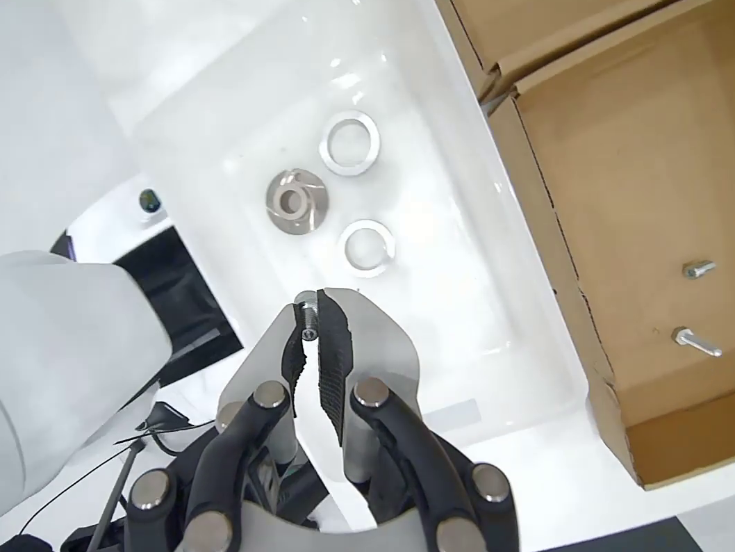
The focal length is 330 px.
**Question:** Order the small silver bolt and the round flanged disc by distance to the camera: which is closest?
**Answer:** the small silver bolt

**Question:** Could you tell me whether the round flanged disc would fit into a gap 0.02 m wide? Answer yes or no.
**Answer:** no

**Question:** Please estimate how far the round flanged disc at (298, 203) lies from the small silver bolt at (306, 319).
**Answer:** 0.182 m

